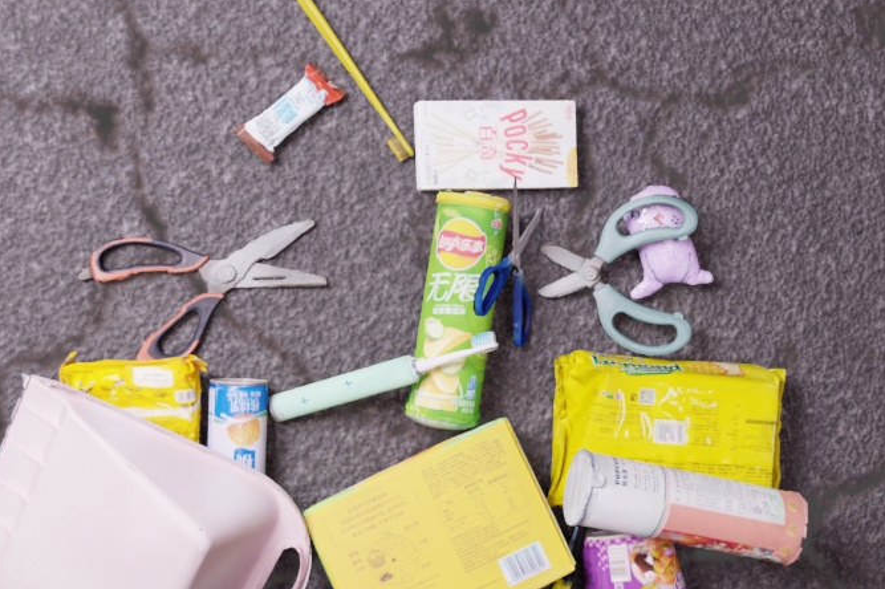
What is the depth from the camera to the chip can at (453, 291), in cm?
114.3
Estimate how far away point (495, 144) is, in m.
1.159
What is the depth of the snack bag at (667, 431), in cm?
118.9
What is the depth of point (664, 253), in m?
1.180
